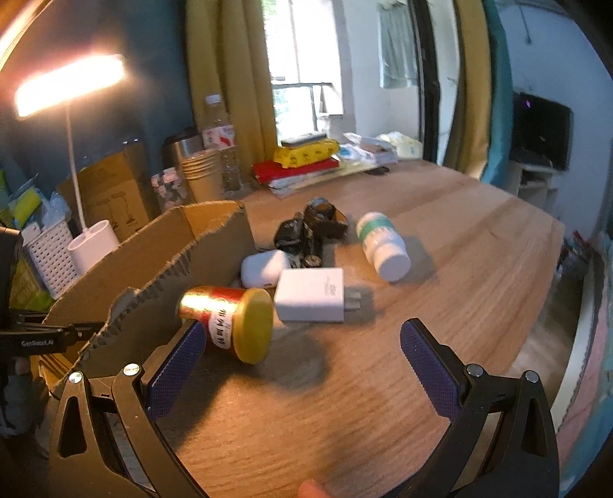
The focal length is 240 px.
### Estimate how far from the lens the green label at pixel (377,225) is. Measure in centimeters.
23.7 cm

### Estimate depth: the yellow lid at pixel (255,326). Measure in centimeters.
15.4 cm

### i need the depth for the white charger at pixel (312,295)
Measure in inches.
7.4 in

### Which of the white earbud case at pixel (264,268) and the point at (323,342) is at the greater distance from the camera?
the white earbud case at pixel (264,268)

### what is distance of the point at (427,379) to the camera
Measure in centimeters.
7.4 cm

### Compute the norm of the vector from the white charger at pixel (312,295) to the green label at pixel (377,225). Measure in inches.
4.1 in

